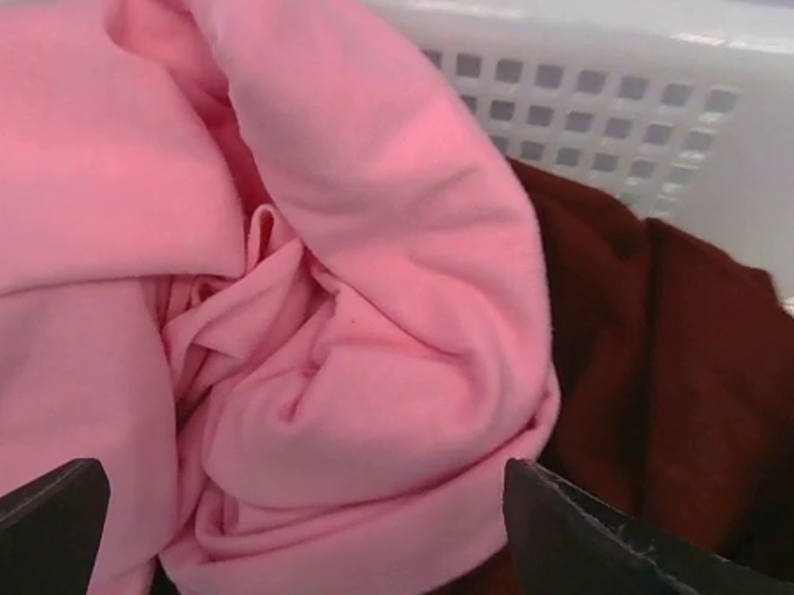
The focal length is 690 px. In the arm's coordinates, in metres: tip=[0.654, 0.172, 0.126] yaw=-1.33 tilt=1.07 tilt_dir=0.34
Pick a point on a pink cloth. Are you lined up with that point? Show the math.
Pink cloth: at (213, 250)
Spot straight below the gripper: (321, 480)
Gap right in the image ≈ -0.025 m
Gap up in the image ≈ 0.057 m
Image right, in the arm's axes = (cos(yaw), sin(yaw)) = (cos(-1.33), sin(-1.33)) = (0.238, -0.971)
Image up, in the arm's axes = (-sin(yaw), cos(yaw)) = (0.971, 0.238)
Move = gap right × image right + gap up × image up = -0.025 × (0.238, -0.971) + 0.057 × (0.971, 0.238) = (0.049, 0.038) m
New position = tip + move = (0.654, 0.172) + (0.049, 0.038) = (0.703, 0.210) m
Length of the move = √(0.049² + 0.038²) = 0.062 m
Lined up (within 0.02 m)? 0.062 ≥ 0.02, so no
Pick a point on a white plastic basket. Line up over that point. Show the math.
White plastic basket: at (733, 120)
Spot straight below the gripper: (321, 480)
Gap right in the image ≈ 0.102 m
Gap up in the image ≈ 0.082 m
Image right, in the arm's axes = (cos(yaw), sin(yaw)) = (cos(-1.33), sin(-1.33)) = (0.238, -0.971)
Image up, in the arm's axes = (-sin(yaw), cos(yaw)) = (0.971, 0.238)
Move = gap right × image right + gap up × image up = 0.102 × (0.238, -0.971) + 0.082 × (0.971, 0.238) = (0.104, -0.080) m
New position = tip + move = (0.654, 0.172) + (0.104, -0.080) = (0.758, 0.092) m
Length of the move = √(0.104² + (-0.080)²) = 0.131 m
Lined up before moving (within 0.02 m)? 0.131 ≥ 0.02, so no
